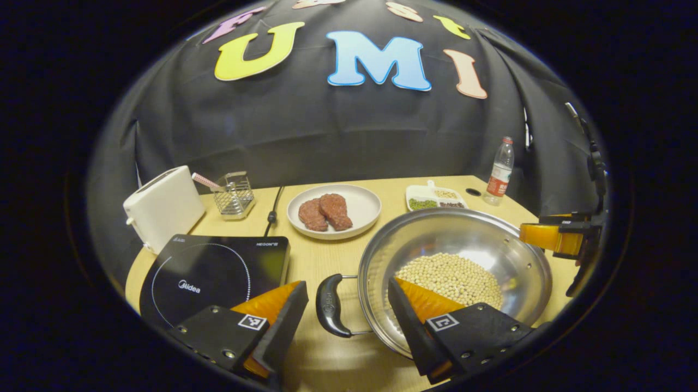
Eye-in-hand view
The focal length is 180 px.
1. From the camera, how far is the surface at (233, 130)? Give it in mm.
444
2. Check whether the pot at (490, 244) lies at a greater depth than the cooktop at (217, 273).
yes
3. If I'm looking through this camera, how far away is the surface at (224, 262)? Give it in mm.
189
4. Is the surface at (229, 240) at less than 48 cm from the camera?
yes
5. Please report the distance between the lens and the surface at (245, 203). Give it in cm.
41.5
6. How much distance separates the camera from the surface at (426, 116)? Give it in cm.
51.5
